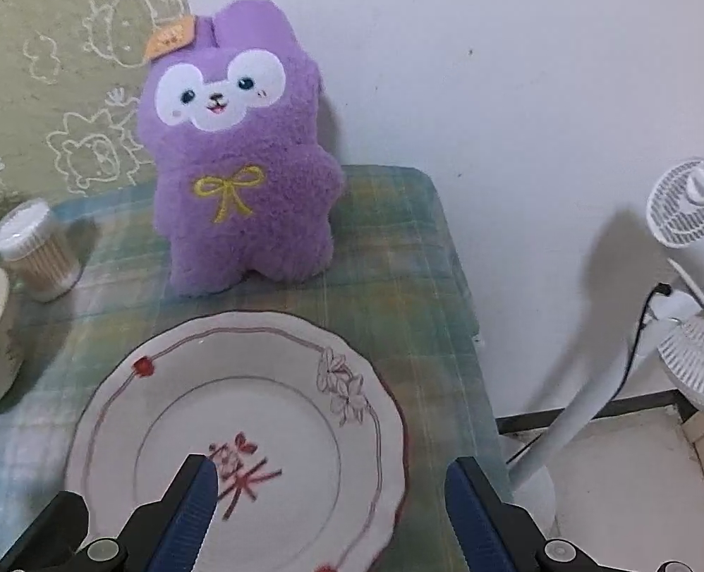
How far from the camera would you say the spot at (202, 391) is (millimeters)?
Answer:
235
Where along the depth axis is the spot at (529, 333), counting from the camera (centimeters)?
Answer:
64.2
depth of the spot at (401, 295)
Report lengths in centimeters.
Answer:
29.1
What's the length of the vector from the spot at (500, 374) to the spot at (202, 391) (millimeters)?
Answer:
608
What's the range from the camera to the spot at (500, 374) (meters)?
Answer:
0.724
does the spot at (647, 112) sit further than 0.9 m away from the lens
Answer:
no
